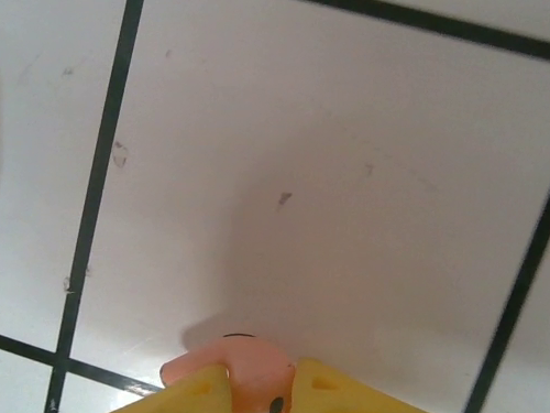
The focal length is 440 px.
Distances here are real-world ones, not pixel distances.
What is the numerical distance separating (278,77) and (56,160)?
0.056 metres

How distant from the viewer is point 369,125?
96 mm

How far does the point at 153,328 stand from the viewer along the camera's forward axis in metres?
0.104

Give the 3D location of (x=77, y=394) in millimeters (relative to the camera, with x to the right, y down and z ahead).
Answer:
(-51, 49, 107)

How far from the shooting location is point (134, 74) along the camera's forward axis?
0.324 ft

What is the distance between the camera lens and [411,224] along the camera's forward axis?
9.7cm

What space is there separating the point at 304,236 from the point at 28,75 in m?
0.075

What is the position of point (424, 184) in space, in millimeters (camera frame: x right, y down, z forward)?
(32, -5, 97)

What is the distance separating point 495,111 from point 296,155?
4.2 centimetres

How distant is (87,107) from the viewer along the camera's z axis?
10.0 centimetres

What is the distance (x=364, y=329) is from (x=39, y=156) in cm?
8.8

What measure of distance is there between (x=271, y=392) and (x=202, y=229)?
3.9cm

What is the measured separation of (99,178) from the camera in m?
0.102

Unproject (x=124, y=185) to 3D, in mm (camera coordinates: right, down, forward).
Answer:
(-36, -5, 101)

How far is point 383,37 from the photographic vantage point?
3.71 inches

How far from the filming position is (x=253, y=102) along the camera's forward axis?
9.7 centimetres

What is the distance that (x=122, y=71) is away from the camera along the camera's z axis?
0.324 feet

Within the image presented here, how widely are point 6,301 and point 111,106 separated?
57 mm
